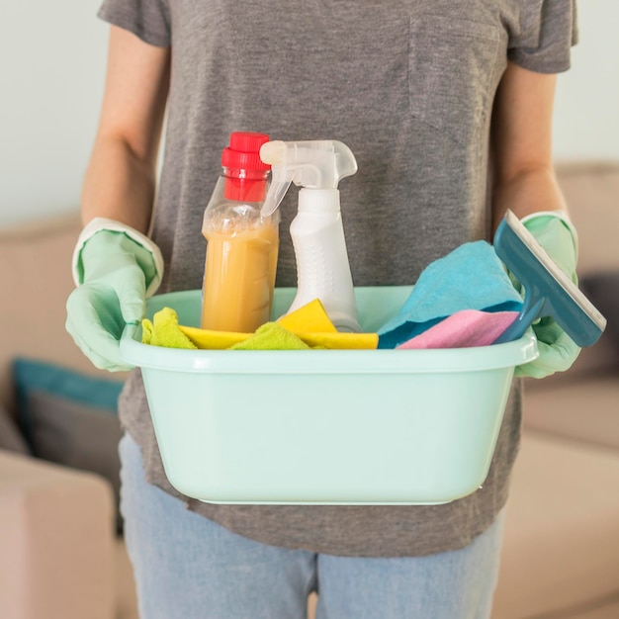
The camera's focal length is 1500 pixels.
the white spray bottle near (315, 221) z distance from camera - 146.1 centimetres
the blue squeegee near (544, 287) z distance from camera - 132.5 centimetres
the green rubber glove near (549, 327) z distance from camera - 148.2 centimetres
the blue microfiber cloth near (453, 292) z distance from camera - 140.6 centimetres
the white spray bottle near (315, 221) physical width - 7.5 centimetres
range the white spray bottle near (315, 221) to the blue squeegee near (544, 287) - 25.2 centimetres
